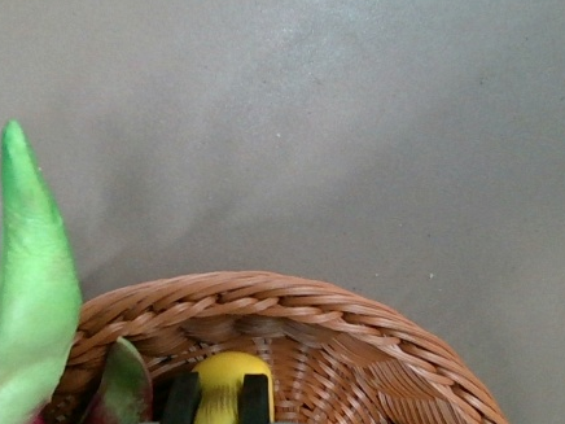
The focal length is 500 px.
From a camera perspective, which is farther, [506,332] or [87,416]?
[506,332]

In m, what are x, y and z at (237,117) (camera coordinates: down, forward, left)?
(-0.045, 0.237, 0.021)

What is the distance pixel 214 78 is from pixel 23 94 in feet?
0.284

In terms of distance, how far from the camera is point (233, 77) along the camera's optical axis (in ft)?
0.772

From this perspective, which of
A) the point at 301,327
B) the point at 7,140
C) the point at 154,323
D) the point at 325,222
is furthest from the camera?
the point at 325,222

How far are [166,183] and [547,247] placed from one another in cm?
19.7

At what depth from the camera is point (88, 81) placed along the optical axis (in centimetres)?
22.5

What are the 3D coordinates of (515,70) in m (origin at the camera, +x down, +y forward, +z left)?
(-0.071, 0.258, -0.116)

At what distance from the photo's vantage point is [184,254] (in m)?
0.236

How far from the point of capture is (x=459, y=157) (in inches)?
10.07

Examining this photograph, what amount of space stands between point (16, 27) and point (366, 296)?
0.206m

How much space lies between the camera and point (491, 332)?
264mm

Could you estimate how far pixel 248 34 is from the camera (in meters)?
0.235

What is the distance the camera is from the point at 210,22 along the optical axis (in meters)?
0.232

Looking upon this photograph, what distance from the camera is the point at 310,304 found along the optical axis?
0.179m

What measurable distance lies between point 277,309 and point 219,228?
0.240 feet

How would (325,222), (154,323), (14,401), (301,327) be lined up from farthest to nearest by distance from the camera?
(325,222), (301,327), (154,323), (14,401)

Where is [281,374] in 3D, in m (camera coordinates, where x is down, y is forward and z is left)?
(0.075, 0.231, 0.001)

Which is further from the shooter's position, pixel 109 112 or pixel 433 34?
pixel 433 34

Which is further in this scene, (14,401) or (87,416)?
(87,416)

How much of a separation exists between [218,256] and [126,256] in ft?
0.142

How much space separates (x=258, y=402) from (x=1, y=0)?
205 mm

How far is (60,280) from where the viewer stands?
0.409 feet
